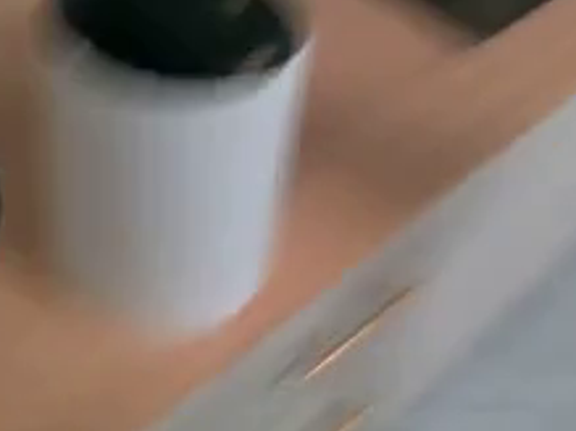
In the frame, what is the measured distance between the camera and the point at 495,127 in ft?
2.500

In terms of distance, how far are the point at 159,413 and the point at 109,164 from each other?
6.47 inches

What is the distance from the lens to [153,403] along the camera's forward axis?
0.511 m

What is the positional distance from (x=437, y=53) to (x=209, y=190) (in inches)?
17.20

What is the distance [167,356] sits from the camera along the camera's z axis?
0.531 m

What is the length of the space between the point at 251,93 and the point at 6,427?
0.776 feet

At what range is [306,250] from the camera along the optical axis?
61.9cm

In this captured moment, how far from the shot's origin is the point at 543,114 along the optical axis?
0.795 meters

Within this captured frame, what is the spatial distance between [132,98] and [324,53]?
0.404 m

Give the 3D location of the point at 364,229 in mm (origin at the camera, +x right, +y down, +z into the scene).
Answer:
(55, 11, 646)

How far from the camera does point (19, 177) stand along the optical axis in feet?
1.903

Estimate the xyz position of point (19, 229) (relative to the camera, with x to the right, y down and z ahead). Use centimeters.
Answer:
(-17.8, 0.9, 56.2)

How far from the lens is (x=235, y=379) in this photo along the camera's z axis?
0.548 meters

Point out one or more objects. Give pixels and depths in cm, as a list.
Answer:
- holder (164, 177): 42.7 cm

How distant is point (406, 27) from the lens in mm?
834
